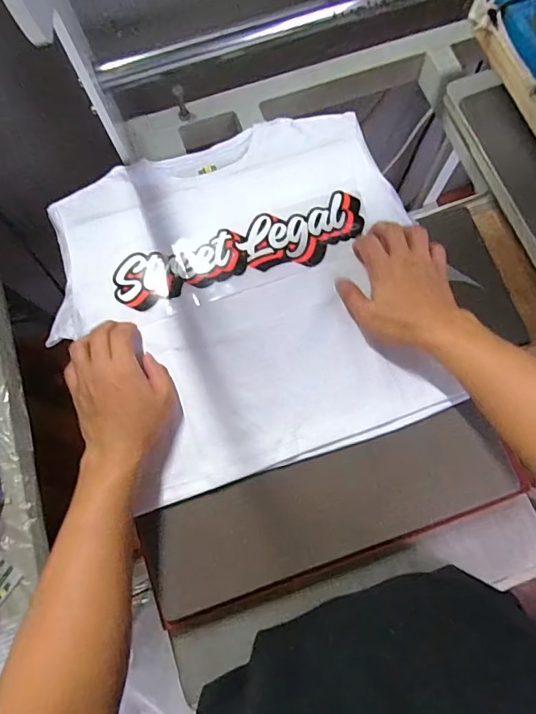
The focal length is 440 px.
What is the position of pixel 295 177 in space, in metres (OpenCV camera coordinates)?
(0.035, -0.229, 0.555)

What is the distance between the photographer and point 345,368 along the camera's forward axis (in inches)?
19.25

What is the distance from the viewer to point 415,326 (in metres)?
0.437

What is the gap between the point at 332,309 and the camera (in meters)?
0.504

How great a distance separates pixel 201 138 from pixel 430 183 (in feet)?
2.662

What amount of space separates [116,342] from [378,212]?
0.345m

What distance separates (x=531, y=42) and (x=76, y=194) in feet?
1.811

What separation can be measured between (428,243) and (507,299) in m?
0.222

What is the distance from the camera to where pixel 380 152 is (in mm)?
1101

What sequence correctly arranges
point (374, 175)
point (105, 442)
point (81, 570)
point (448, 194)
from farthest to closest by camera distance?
point (448, 194) → point (374, 175) → point (105, 442) → point (81, 570)

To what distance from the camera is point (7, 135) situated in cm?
72.2

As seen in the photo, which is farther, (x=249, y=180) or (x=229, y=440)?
(x=249, y=180)

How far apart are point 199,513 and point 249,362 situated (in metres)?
0.171

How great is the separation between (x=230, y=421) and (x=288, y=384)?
7.5cm

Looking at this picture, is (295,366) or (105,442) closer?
(105,442)

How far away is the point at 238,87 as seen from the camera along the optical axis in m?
0.724

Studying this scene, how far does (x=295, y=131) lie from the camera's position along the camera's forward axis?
0.577 meters

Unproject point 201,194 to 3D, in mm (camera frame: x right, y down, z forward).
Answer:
(-85, -207, 555)

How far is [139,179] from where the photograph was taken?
57.3cm

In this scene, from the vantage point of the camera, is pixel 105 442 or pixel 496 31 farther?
pixel 496 31

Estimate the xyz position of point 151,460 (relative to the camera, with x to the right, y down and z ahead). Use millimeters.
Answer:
(-117, 105, 440)

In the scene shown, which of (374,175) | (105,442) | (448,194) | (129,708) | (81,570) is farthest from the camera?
(448,194)

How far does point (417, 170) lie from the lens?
1287 millimetres
